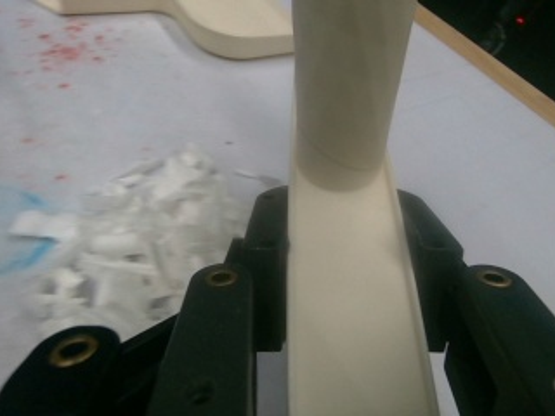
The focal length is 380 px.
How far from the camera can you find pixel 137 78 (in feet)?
0.773

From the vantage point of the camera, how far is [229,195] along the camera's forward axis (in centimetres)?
19.2

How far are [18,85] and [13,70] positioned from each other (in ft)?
0.047

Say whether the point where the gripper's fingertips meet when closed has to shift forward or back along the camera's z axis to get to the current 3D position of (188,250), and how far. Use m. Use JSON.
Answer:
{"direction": "forward", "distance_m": 0.057}

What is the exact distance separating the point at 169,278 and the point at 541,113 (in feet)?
1.263

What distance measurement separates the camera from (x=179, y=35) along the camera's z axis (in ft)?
0.898

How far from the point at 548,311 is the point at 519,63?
1929 mm

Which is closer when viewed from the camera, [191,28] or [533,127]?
[191,28]

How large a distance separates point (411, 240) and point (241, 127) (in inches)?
6.35

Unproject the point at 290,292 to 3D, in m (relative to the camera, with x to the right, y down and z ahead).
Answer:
(0.003, 0.018, 0.080)

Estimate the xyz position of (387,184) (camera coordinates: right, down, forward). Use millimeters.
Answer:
(29, -6, 96)

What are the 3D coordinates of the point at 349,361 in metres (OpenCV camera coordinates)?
(0.014, 0.029, 0.070)

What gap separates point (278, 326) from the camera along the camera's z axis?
7.9 centimetres

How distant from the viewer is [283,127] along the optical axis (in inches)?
9.22

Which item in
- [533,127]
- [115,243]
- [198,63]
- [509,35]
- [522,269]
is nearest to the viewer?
[115,243]

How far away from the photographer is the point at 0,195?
17.0 centimetres

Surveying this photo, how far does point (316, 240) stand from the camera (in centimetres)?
8.7

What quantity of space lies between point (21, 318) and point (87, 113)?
11.4cm

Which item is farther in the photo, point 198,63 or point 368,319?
point 198,63

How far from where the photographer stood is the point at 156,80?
238 millimetres

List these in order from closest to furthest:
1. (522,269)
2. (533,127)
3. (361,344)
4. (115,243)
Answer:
(361,344), (115,243), (522,269), (533,127)

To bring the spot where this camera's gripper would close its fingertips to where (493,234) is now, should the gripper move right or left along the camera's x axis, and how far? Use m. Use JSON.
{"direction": "right", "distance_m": 0.111}

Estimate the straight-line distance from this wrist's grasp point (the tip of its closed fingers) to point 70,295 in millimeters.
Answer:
105

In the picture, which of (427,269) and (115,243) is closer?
(427,269)

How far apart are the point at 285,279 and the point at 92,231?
0.115 metres

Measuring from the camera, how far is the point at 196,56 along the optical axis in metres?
0.263

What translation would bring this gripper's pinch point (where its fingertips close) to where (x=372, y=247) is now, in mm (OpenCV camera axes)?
(5, 2, -26)
